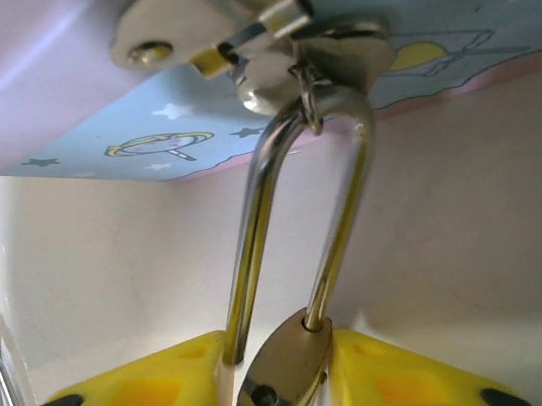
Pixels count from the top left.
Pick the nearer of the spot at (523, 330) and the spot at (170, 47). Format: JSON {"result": "spot at (170, 47)"}
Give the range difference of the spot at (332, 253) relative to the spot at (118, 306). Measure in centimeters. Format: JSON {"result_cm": -7.3}
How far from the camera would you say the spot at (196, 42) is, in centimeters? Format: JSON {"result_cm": 4.3}
